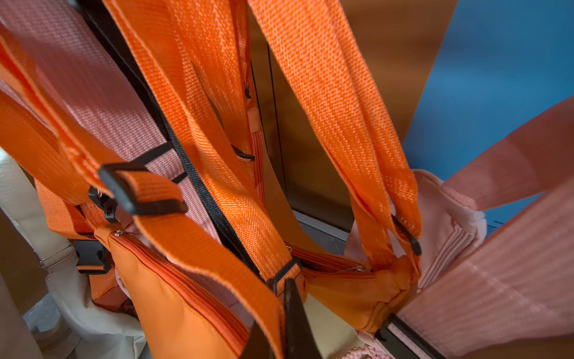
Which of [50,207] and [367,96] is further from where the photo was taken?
[50,207]

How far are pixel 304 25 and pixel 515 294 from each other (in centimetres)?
13.7

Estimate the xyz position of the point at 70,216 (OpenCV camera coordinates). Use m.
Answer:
(-0.245, 0.045, 0.234)

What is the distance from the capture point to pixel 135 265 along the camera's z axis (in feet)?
0.63

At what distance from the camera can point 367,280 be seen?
0.572ft

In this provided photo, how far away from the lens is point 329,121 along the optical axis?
0.318 feet

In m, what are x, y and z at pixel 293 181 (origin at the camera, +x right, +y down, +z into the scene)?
(0.029, 0.013, 0.456)

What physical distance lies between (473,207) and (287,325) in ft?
0.67

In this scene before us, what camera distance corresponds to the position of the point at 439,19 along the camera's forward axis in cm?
18.8

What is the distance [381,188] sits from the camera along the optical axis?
0.11 m

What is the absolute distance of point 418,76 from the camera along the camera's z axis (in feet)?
0.73

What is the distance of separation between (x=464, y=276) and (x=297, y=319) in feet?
0.31

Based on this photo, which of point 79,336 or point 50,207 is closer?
point 50,207

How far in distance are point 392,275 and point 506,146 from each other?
11.3cm

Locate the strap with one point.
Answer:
[193,249]

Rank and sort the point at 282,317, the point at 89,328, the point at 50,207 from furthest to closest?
the point at 89,328, the point at 50,207, the point at 282,317

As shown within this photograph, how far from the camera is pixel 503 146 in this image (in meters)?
0.13

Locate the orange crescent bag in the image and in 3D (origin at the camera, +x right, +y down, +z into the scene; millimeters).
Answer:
[174,294], at (-82, 86, 155)

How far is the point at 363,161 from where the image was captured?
0.10 meters
